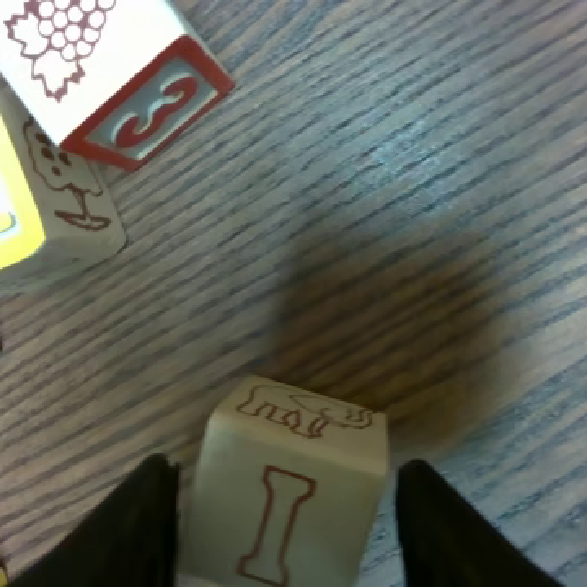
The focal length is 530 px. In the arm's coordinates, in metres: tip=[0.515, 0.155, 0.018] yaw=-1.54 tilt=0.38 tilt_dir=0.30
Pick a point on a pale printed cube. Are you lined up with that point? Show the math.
Pale printed cube: pixel (294, 462)
Spot straight below the gripper: (300, 485)
Offset right in the image ≈ 0.000 m
Offset up in the image ≈ 0.009 m
Image right, in the arm's axes = (cos(yaw), sin(yaw)) = (cos(-1.54), sin(-1.54)) = (0.031, -1.000)
Image up, in the arm's axes = (-sin(yaw), cos(yaw)) = (1.000, 0.031)
Move = offset right × image right + offset up × image up = 0.000 × (0.031, -1.000) + 0.009 × (1.000, 0.031) = (0.009, 0.000) m
Goal = tip + move = (0.515, 0.155) + (0.009, 0.000) = (0.524, 0.155) m
Distance to move = √(0.009² + 0.000²) = 0.009 m
Lined up (within 0.02 m)? 0.009 < 0.02, so yes
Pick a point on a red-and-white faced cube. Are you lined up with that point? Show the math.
Red-and-white faced cube: pixel (116, 75)
Spot straight below the gripper: (300, 485)
Offset right in the image ≈ -0.030 m
Offset up in the image ≈ 0.071 m
Image right, in the arm's axes = (cos(yaw), sin(yaw)) = (cos(-1.54), sin(-1.54)) = (0.031, -1.000)
Image up, in the arm's axes = (-sin(yaw), cos(yaw)) = (1.000, 0.031)
Move = offset right × image right + offset up × image up = -0.030 × (0.031, -1.000) + 0.071 × (1.000, 0.031) = (0.070, 0.032) m
Goal = tip + move = (0.515, 0.155) + (0.070, 0.032) = (0.585, 0.187) m
Distance to move = √(0.070² + 0.032²) = 0.077 m
Lined up (within 0.02 m)? 0.077 ≥ 0.02, so no
